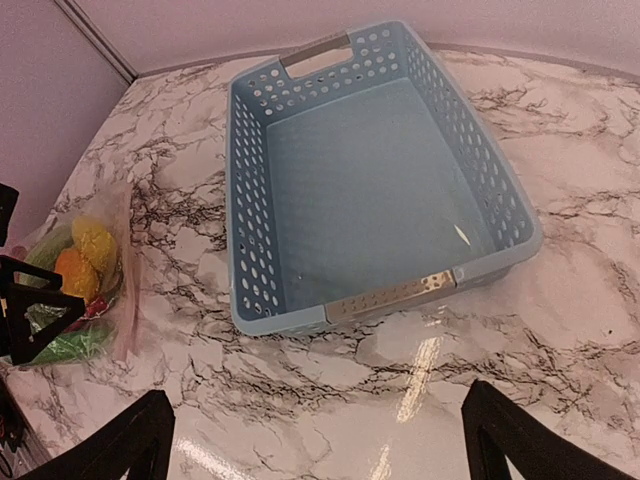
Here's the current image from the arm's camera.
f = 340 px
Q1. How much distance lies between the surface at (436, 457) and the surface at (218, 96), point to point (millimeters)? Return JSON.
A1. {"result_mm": 544}

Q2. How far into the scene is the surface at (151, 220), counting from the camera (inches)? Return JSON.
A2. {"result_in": 16.9}

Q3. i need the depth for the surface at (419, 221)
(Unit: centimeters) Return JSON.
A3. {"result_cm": 29.8}

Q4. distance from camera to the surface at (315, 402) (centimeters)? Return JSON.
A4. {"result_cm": 26.1}

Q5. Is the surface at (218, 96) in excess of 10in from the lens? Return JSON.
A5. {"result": true}

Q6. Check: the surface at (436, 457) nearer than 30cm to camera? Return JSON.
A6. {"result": true}

